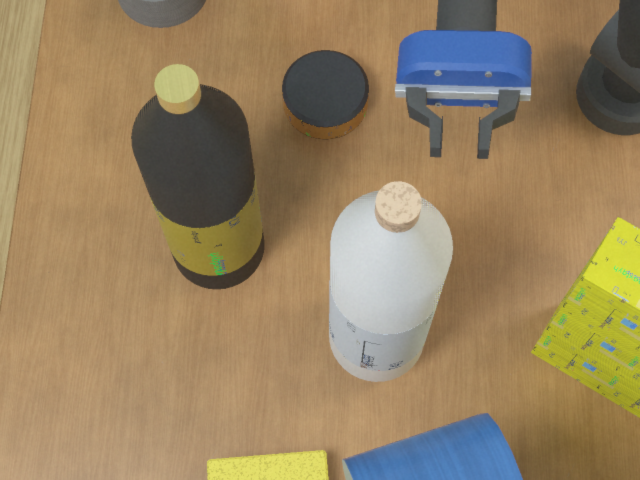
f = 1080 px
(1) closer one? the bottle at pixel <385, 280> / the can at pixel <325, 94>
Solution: bottle
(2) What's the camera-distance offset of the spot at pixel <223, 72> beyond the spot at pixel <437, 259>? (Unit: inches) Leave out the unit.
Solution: 13.3
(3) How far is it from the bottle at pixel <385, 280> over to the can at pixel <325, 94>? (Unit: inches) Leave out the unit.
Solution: 13.5
